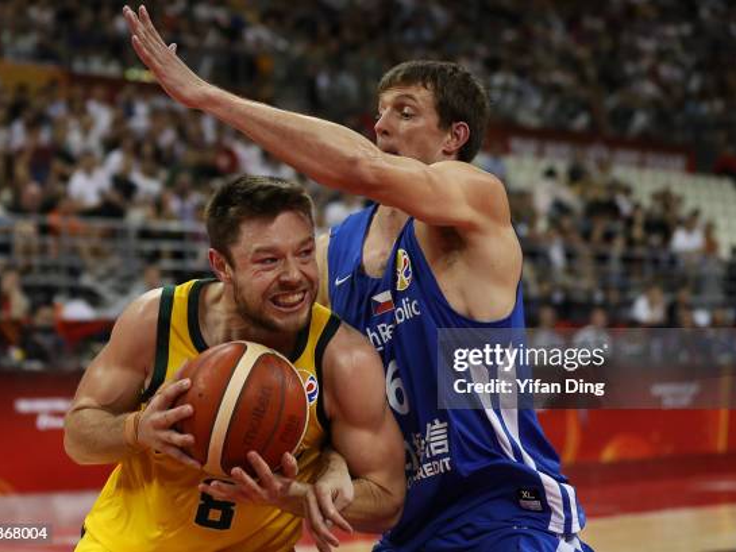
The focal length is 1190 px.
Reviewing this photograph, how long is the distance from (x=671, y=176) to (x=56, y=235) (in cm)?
1246

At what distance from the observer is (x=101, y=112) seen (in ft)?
43.4

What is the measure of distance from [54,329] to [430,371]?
21.0 ft

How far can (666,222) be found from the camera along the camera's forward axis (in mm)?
16798

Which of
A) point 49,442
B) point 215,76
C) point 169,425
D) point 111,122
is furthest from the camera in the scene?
point 215,76

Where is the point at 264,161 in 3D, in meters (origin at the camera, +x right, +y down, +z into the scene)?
(-1.23, -1.36, 14.07)

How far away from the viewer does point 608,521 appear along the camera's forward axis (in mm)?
8382

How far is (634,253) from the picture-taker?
1508 cm

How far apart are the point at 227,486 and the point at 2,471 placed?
638 centimetres

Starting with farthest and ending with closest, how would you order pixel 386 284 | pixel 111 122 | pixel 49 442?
pixel 111 122 > pixel 49 442 > pixel 386 284

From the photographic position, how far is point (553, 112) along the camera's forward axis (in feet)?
65.9

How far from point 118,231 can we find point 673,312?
659 cm

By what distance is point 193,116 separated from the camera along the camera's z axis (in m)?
13.9

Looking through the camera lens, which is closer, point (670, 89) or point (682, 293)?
point (682, 293)

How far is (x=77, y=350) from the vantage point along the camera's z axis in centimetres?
974

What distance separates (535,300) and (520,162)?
584cm

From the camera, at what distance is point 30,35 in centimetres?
1447

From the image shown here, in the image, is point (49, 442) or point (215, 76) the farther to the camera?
point (215, 76)

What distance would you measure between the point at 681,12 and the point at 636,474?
16.2m

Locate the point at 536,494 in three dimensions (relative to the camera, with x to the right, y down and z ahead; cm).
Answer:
(54, 70, 380)

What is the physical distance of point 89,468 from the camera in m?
9.48

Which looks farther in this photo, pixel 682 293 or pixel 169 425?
pixel 682 293

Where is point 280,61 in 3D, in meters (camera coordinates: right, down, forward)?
(-1.23, -3.02, 16.76)
